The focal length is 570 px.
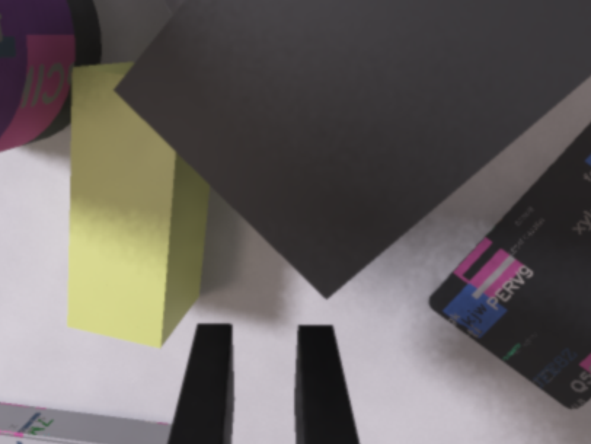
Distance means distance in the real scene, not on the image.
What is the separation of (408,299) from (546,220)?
44 millimetres

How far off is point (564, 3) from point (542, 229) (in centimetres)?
9.0

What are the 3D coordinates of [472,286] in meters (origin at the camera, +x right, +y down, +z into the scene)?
(0.050, 0.018, 0.165)

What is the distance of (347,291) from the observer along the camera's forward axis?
173 millimetres

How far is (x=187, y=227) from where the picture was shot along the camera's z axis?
155 millimetres

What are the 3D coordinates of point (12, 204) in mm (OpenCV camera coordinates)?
(-93, -6, 183)

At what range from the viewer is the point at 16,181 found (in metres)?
0.180

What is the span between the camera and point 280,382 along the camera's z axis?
7.35 inches

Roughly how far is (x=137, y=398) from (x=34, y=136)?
97mm

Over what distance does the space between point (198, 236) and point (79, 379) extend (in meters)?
0.077

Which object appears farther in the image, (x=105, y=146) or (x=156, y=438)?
(x=156, y=438)

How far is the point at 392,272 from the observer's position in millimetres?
169

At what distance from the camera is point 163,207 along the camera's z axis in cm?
13.9

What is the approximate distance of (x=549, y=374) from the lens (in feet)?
0.558

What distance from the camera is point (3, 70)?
12.2 centimetres
